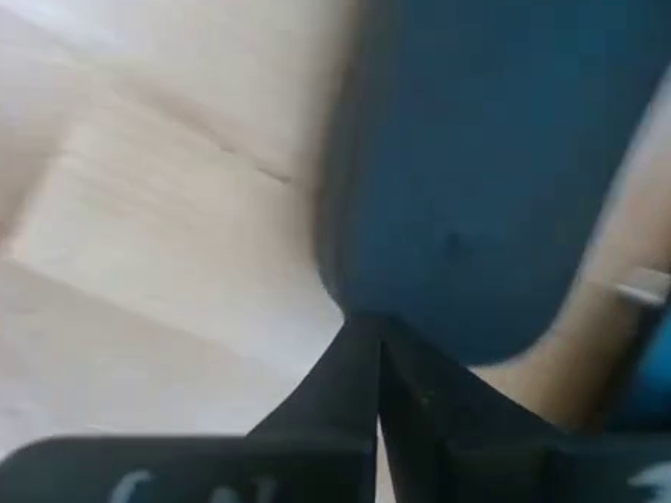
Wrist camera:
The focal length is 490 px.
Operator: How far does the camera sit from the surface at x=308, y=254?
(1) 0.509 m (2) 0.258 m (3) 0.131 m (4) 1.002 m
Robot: 3
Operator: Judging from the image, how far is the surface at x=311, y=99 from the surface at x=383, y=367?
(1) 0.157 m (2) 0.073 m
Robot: 2
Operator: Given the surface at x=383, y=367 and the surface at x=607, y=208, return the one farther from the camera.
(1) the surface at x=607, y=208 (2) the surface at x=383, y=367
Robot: 1
